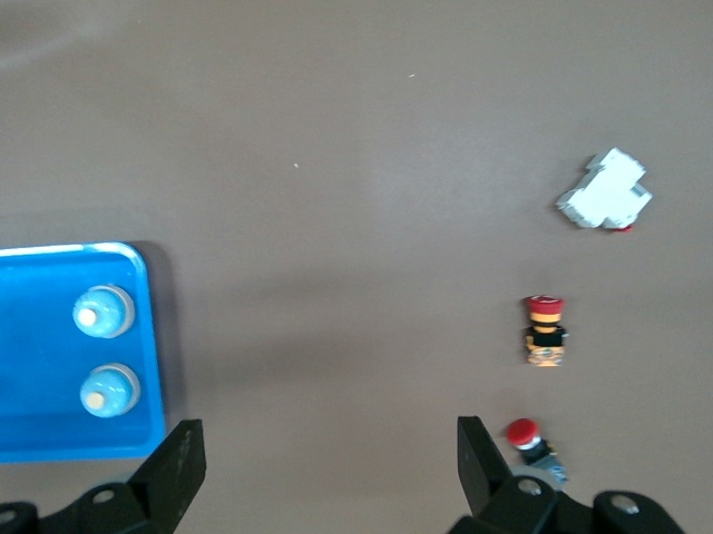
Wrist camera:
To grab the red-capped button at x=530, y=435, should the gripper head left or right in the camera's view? right
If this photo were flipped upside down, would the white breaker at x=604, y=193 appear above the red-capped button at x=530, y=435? no
